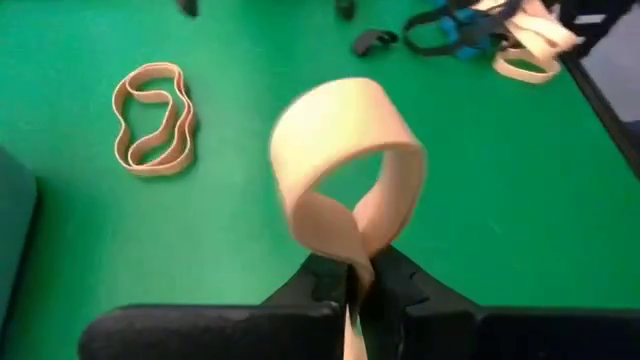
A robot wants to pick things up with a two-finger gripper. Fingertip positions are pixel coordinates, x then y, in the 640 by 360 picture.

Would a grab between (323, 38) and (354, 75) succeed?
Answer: No

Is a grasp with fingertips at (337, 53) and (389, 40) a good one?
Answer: No

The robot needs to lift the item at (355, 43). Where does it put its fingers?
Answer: [[357, 32], [376, 61]]

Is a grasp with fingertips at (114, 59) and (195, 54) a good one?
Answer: No

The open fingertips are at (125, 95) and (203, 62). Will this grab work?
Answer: No

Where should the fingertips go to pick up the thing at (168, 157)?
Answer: [[111, 146], [204, 120]]

